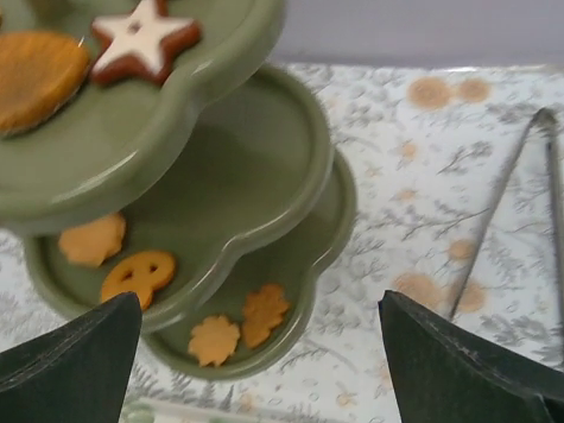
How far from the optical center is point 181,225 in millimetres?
289

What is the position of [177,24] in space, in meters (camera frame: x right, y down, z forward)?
(-0.044, -0.078, 0.198)

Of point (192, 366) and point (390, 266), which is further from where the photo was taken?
point (390, 266)

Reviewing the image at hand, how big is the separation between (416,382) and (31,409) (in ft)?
0.282

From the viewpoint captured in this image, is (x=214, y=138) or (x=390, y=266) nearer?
(x=214, y=138)

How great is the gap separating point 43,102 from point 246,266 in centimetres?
25.2

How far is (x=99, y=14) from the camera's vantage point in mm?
209

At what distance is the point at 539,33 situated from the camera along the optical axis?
43.7 centimetres

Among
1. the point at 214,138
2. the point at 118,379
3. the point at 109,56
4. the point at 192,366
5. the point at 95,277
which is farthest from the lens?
the point at 192,366

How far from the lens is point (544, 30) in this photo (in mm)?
433

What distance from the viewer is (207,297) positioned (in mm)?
269

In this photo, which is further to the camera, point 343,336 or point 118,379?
point 343,336

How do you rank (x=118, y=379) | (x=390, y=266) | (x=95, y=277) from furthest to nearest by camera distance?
1. (x=390, y=266)
2. (x=95, y=277)
3. (x=118, y=379)

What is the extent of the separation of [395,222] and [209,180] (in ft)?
0.615

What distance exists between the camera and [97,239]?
27.8cm

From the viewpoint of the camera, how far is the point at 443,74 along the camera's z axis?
0.472 metres

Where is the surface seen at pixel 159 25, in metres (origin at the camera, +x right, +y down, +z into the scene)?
(-0.051, -0.078, 0.198)

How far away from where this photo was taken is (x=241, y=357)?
0.374 meters

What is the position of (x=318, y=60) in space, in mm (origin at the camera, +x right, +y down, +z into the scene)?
(38, -159, 505)

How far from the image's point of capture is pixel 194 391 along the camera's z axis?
37.9cm

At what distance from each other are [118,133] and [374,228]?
0.910 feet

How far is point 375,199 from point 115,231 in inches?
9.37

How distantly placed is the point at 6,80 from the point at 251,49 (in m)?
0.101
